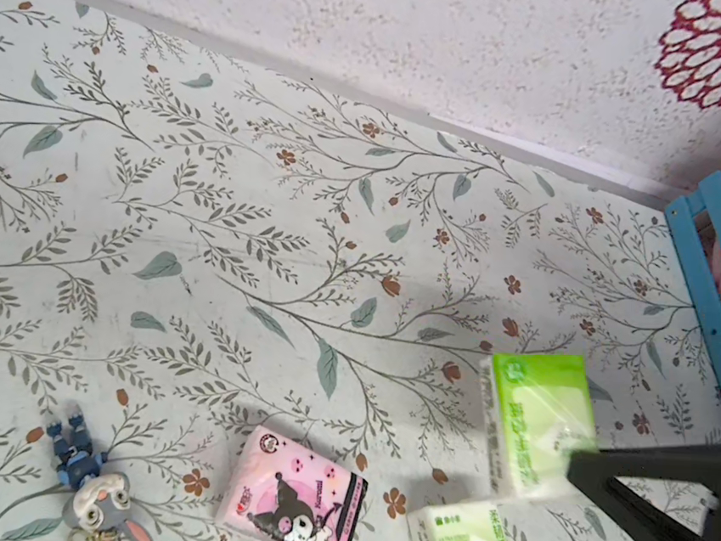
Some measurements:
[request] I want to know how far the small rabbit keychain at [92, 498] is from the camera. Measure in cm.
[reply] 27 cm
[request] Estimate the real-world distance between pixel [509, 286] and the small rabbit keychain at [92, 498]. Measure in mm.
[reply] 357 mm
